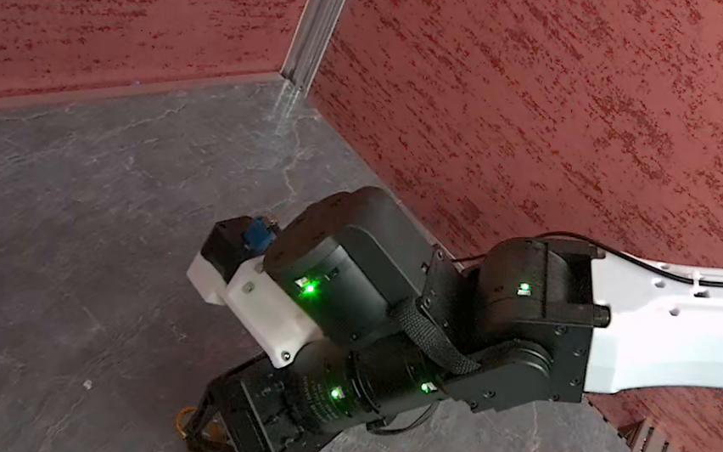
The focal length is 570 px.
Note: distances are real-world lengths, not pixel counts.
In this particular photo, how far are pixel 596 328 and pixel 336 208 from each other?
5.73 inches

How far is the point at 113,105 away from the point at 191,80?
119 millimetres

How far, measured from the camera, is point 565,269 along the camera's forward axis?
0.30 metres

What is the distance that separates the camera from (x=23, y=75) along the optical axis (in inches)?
28.34

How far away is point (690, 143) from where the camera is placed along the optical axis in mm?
616

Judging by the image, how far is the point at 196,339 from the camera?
582mm

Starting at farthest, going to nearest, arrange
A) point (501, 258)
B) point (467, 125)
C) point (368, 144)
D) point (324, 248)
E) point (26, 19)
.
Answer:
1. point (368, 144)
2. point (467, 125)
3. point (26, 19)
4. point (501, 258)
5. point (324, 248)

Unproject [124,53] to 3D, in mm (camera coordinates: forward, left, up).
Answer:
(775, 249, 178)

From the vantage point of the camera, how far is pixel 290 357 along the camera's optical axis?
37.5 centimetres

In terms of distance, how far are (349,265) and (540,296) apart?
9.8cm

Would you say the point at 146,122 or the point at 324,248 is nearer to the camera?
the point at 324,248

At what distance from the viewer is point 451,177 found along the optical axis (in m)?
0.86

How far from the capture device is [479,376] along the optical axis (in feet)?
0.94

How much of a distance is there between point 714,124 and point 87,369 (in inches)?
25.75

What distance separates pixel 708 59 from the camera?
0.58m

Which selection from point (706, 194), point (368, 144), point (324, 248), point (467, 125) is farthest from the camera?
point (368, 144)

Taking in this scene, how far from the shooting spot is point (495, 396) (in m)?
0.29

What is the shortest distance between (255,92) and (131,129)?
0.19 metres

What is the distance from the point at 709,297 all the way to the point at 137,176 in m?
0.58

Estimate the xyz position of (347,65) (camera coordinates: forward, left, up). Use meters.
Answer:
(0.929, 0.008, 0.223)

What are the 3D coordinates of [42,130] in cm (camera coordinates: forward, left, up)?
(68.1, 28.9, 8.2)

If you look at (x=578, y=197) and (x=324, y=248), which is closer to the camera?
(x=324, y=248)

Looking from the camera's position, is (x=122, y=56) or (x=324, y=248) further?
(x=122, y=56)
